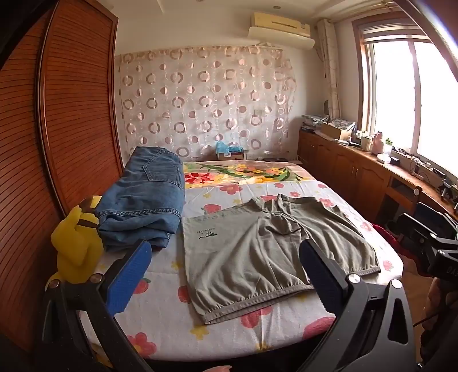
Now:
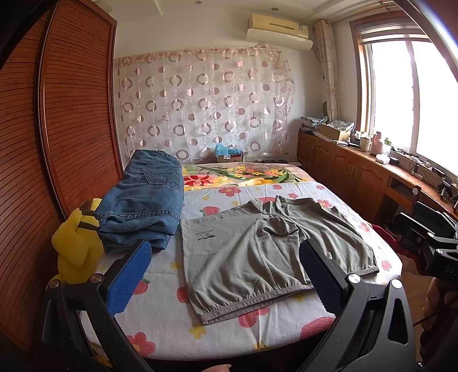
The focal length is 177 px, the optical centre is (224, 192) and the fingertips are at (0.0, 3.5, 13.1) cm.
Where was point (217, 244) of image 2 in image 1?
[219, 243]
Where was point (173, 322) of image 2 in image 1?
[175, 322]
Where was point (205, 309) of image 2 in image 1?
[207, 309]
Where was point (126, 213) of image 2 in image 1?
[126, 210]
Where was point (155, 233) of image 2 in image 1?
[155, 231]
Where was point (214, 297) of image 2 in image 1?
[216, 297]
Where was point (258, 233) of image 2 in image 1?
[260, 232]
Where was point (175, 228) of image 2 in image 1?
[176, 226]
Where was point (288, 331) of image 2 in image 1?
[291, 331]
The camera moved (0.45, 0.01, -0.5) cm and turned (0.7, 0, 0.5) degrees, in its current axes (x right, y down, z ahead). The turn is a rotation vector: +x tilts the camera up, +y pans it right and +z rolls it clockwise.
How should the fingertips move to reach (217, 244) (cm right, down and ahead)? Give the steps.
In image 1: (219, 243)
Lens distortion: small
Corrected for the turn = (219, 243) rotated by (-0.7, 0, -0.5) degrees = (219, 245)
Parallax in x = 219 - 217 = 2 px, too small to triangulate
Estimated depth ≈ 35.0 cm
Right of the camera ≈ -1.5 cm
Down from the camera ≈ 10.7 cm
From the fingertips = (right, down, depth) - fingertips = (-1.5, 10.7, 35.0) - (0.0, 3.5, 13.1) = (-1.5, 7.2, 21.9) cm
Between the fingers? no
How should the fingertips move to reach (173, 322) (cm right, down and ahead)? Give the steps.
In image 1: (175, 322)
Lens distortion: too large to triangulate
Estimated depth ≈ 20.1 cm
Right of the camera ≈ -7.5 cm
Down from the camera ≈ 19.2 cm
From the fingertips = (right, down, depth) - fingertips = (-7.5, 19.2, 20.1) - (0.0, 3.5, 13.1) = (-7.5, 15.7, 7.0) cm
Between the fingers? no
